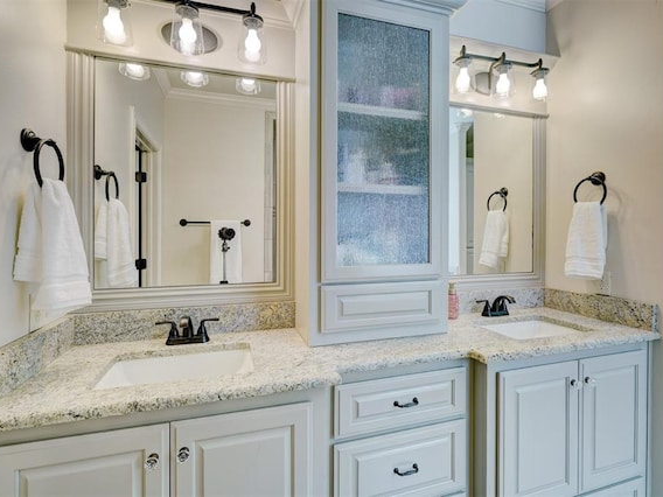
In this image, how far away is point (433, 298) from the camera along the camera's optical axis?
1593 mm

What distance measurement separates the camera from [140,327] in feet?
5.12

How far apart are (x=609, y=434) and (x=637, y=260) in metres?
0.80

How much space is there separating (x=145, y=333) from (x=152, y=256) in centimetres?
33

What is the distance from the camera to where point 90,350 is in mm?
1433

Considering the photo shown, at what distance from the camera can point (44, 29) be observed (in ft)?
4.27

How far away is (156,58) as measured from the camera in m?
1.57

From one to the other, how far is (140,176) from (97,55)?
1.66 feet

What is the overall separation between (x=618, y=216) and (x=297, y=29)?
1.80 m

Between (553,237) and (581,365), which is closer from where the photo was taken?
(581,365)

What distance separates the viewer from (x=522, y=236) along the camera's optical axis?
2210 mm

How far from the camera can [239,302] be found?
5.56 ft

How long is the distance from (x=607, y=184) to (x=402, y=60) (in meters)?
1.24

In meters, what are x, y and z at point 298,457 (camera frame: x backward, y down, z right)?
(-1.15, 0.66, -0.10)

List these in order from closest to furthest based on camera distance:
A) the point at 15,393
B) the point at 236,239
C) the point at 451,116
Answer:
1. the point at 15,393
2. the point at 236,239
3. the point at 451,116

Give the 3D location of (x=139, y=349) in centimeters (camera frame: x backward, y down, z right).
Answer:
(-144, 39, -75)

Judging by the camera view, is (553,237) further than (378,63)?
Yes

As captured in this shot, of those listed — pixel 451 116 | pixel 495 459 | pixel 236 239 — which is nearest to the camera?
pixel 495 459

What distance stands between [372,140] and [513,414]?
1.22 meters

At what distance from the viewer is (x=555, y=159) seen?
2.16m

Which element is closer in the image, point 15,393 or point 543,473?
point 15,393

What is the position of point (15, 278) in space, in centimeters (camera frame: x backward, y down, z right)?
(-111, 9, -94)

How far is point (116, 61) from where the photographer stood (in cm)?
154
